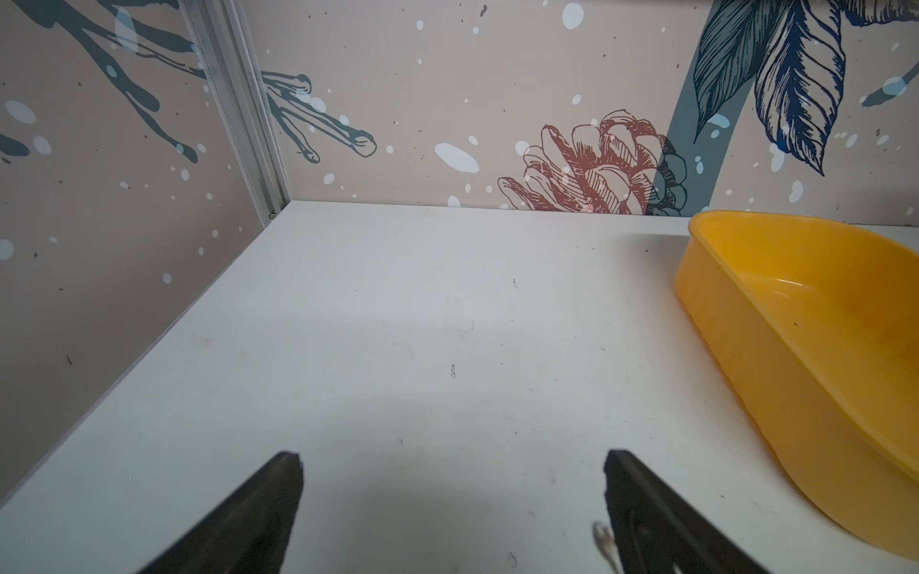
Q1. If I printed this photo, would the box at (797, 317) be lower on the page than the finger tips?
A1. nope

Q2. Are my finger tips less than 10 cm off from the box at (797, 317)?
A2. nope

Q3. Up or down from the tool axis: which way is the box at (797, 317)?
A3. down

